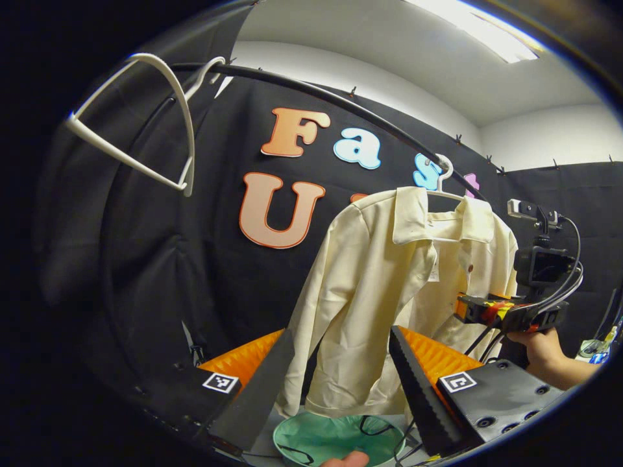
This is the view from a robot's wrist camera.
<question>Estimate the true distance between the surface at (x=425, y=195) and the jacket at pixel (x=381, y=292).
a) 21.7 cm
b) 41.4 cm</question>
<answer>a</answer>
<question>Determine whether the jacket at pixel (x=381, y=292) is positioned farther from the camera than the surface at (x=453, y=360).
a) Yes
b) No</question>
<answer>a</answer>
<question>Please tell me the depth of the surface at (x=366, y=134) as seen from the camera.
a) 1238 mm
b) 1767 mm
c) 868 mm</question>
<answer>c</answer>
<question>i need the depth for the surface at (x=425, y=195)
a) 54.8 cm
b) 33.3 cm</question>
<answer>b</answer>
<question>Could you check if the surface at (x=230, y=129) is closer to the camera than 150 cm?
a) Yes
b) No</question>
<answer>a</answer>
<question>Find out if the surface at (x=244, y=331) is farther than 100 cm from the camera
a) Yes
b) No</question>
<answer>b</answer>
